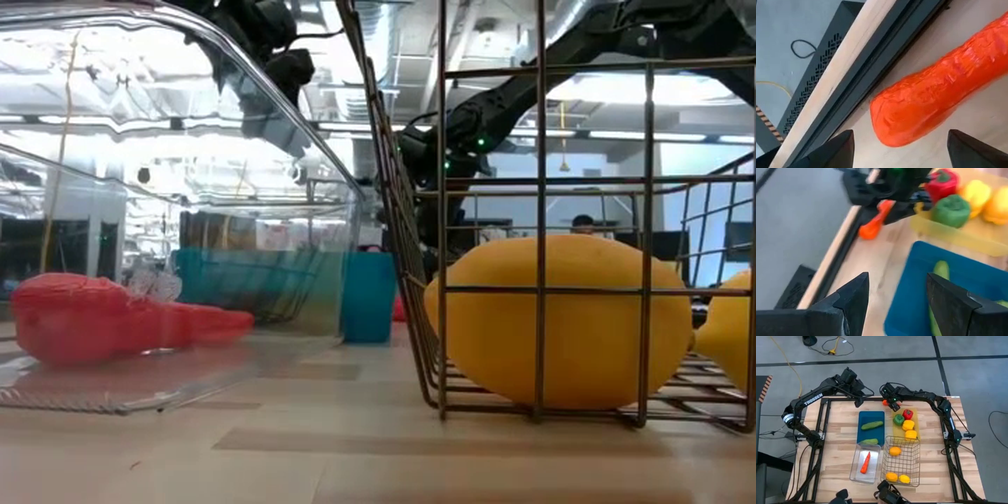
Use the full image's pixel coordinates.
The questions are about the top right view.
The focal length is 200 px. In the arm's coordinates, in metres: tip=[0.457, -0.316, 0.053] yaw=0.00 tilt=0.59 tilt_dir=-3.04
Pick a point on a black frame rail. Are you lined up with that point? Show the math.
Black frame rail: pixel (867, 85)
Going straight down, the gripper lands at: (912, 128)
Gap right in the image ≈ -0.044 m
Gap up in the image ≈ 0.014 m
Image right, in the arm's axes = (cos(yaw), sin(yaw)) = (cos(0.00), sin(0.00)) = (1.000, 0.000)
Image up, in the arm's axes = (-sin(yaw), cos(yaw)) = (0.000, 1.000)
Move = gap right × image right + gap up × image up = -0.044 × (1.000, 0.000) + 0.014 × (0.000, 1.000) = (-0.044, 0.014) m
New position = tip + move = (0.457, -0.316) + (-0.044, 0.014) = (0.413, -0.302) m
Distance to move = √((-0.044)² + 0.014²) = 0.046 m
Lined up (within 0.02 m)? 0.046 ≥ 0.02, so no
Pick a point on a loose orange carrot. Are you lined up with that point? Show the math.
Loose orange carrot: pixel (974, 72)
Going straight down, the gripper lands at: (912, 128)
Gap right in the image ≈ 0.027 m
Gap up in the image ≈ 0.035 m
Image right, in the arm's axes = (cos(yaw), sin(yaw)) = (cos(0.00), sin(0.00)) = (1.000, 0.000)
Image up, in the arm's axes = (-sin(yaw), cos(yaw)) = (0.000, 1.000)
Move = gap right × image right + gap up × image up = 0.027 × (1.000, 0.000) + 0.035 × (0.000, 1.000) = (0.027, 0.035) m
New position = tip + move = (0.457, -0.316) + (0.027, 0.035) = (0.484, -0.281) m
Distance to move = √(0.027² + 0.035²) = 0.044 m
Lined up (within 0.02 m)? 0.044 ≥ 0.02, so no
